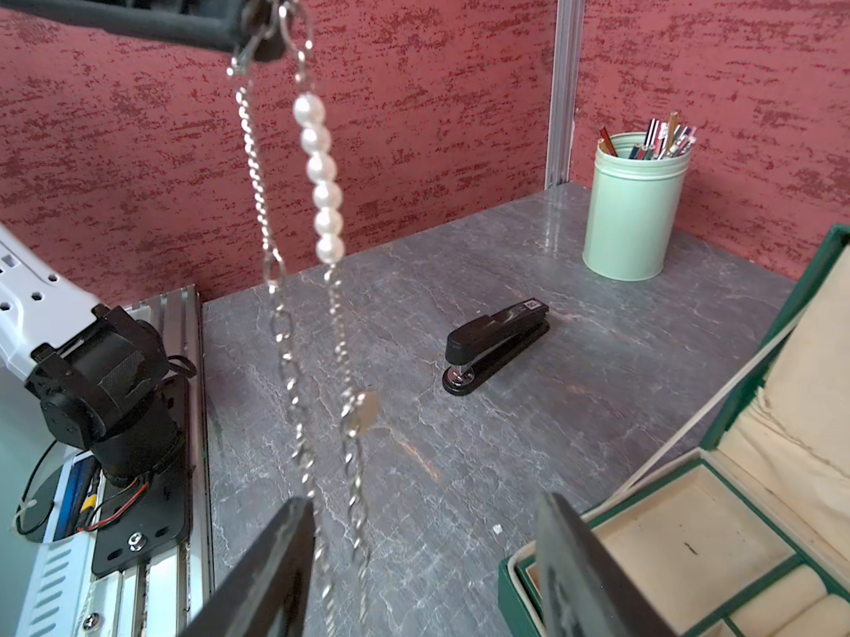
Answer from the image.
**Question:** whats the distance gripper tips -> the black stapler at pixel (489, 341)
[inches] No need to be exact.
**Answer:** 14 inches

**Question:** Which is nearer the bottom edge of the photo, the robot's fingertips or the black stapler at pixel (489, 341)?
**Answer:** the robot's fingertips

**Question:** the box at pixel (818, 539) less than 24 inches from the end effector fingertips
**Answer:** yes

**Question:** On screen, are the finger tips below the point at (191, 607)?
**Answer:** no

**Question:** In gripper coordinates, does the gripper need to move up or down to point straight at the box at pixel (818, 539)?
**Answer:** down

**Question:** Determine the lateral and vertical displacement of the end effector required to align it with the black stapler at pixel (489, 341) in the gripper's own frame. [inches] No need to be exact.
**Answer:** right by 3 inches, then down by 6 inches

